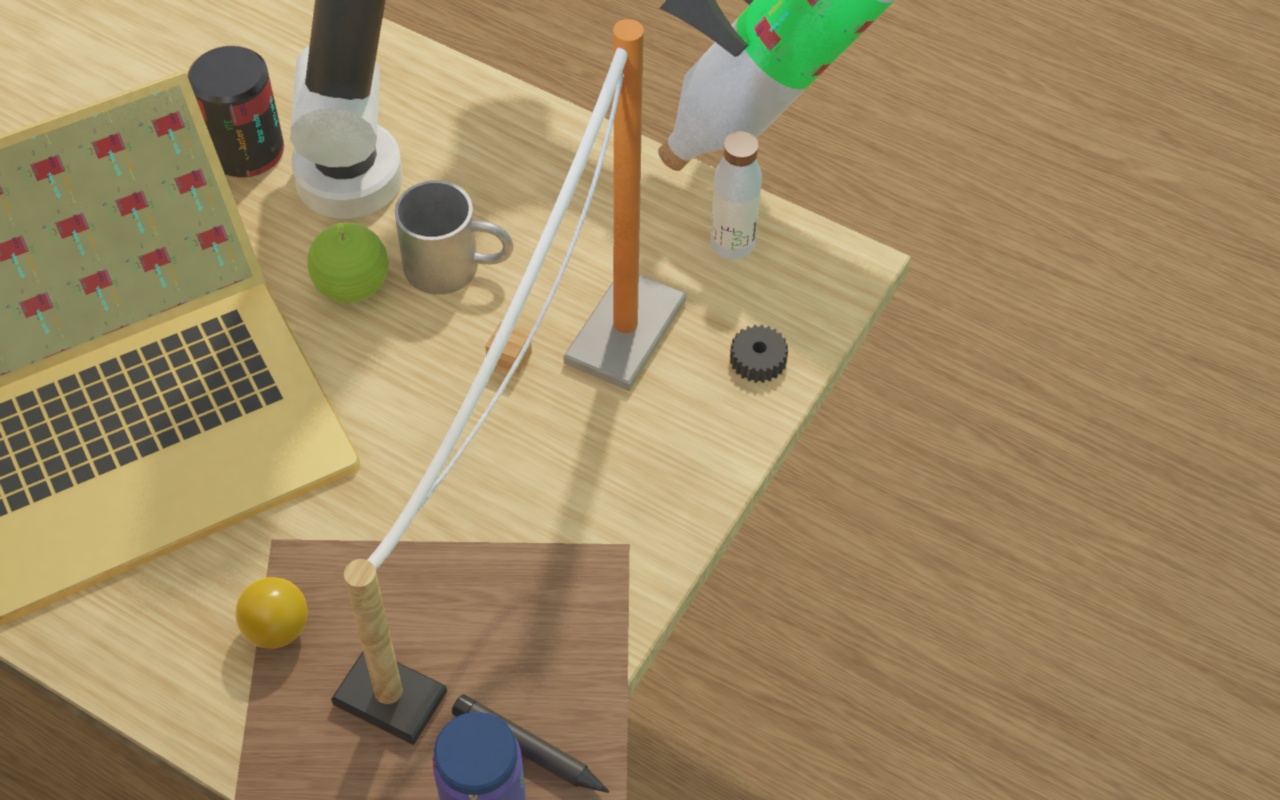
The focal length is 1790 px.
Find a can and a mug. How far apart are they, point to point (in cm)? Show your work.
Can: at (238, 109), depth ≈ 164.5 cm
Mug: at (448, 252), depth ≈ 160.1 cm
Offset in the image plane ≈ 24.0 cm
Depth offset = 164.5 − 160.1 = 4.4 cm
Straight-line distance = √(offset in the image plane² + depth offset²) = √(24.0² + 4.4²) = 24.4 cm
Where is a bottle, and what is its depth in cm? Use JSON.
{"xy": [762, 70], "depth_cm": 156.2}
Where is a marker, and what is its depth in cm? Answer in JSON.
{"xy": [538, 749], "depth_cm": 137.6}
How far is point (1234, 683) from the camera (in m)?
2.105
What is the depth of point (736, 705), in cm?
208.2
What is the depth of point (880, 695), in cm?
209.1
